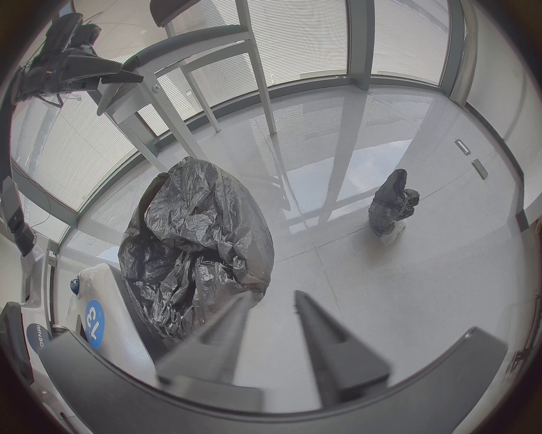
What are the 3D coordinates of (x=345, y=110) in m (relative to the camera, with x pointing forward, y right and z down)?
(0.598, 0.385, -0.547)

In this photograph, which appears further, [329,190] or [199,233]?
[329,190]

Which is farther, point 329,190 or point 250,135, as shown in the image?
point 250,135

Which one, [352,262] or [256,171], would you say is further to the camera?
[256,171]

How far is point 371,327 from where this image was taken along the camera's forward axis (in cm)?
25.0

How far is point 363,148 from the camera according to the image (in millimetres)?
471

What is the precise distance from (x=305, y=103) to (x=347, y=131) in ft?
1.12

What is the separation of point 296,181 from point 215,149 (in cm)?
44.4

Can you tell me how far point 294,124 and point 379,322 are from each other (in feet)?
2.56

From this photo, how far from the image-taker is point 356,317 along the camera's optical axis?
271 millimetres

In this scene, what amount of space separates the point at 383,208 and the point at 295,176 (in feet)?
0.95

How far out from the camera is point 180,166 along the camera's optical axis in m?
0.20

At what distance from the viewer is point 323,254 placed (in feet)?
1.16

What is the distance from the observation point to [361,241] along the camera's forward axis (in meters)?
0.34

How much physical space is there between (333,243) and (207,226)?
315 mm

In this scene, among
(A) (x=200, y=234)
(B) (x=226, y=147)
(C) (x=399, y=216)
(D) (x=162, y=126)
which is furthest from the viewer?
(D) (x=162, y=126)

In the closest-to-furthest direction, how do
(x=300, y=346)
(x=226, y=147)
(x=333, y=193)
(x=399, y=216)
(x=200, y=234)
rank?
(x=200, y=234) → (x=399, y=216) → (x=300, y=346) → (x=333, y=193) → (x=226, y=147)

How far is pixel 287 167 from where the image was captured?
1.630ft

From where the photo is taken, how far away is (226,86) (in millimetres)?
674

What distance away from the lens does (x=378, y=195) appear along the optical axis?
264 millimetres

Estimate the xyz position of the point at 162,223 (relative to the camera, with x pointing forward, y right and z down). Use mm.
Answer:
(161, -139, 8)

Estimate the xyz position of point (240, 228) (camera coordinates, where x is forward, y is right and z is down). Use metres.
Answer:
(0.160, -0.034, 0.013)

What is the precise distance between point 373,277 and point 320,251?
154 millimetres
